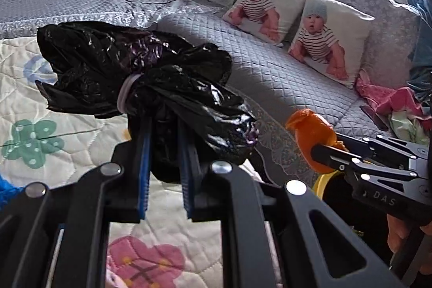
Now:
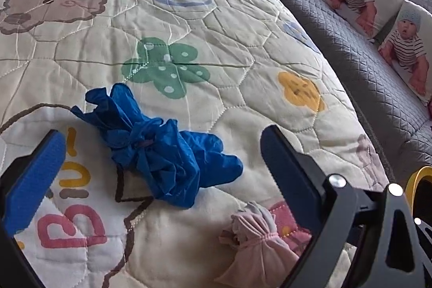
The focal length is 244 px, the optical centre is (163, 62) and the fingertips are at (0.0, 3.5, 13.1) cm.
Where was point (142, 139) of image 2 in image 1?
[5, 202]
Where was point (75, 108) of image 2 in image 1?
out of view
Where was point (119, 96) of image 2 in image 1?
out of view
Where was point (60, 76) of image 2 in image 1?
out of view
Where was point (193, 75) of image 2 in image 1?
[51, 146]
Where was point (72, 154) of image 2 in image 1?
out of view
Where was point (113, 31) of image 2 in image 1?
out of view
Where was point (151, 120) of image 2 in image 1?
[6, 189]
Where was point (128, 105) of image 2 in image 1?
out of view
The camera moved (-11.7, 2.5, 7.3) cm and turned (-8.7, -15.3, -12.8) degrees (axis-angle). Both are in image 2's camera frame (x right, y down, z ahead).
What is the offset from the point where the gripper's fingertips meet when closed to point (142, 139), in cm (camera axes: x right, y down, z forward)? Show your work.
Match in image 1: (5, 202)
Lens distortion: too large to triangulate
Depth: about 15.9 cm
Right of the camera: about -1.4 cm
Down from the camera: about 5.2 cm
From the fingertips = (right, down, depth) - fingertips = (-1.4, 5.2, 15.9) - (0.0, 3.5, 13.1) = (-1.4, 1.7, 2.8) cm
Between the fingers? no
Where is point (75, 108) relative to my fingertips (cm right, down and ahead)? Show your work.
Match in image 1: out of view, so can't triangulate
Depth: about 19.2 cm
Right of the camera: about -7.3 cm
Down from the camera: about 3.8 cm
From the fingertips = (right, down, depth) - fingertips = (-7.3, 3.8, 19.2) - (0.0, 3.5, 13.1) = (-7.3, 0.3, 6.1) cm
Between the fingers? no
